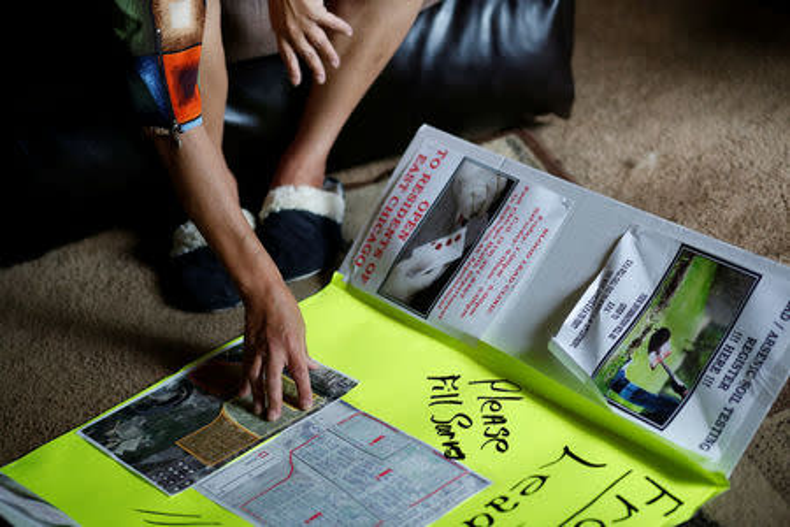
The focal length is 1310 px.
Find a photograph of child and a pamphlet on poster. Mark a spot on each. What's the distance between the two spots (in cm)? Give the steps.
Photograph of child: at (675, 338), depth ~ 133.0 cm
Pamphlet on poster: at (202, 420), depth ~ 137.2 cm
Offset in the image plane ~ 49.2 cm
Depth offset = 137.2 - 133.0 = 4.2 cm
Straight-line distance = sqrt(offset in the image plane**2 + depth offset**2) = sqrt(49.2**2 + 4.2**2) = 49.4 cm
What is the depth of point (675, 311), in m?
1.341
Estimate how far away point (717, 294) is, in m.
1.328
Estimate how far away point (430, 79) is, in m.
1.812
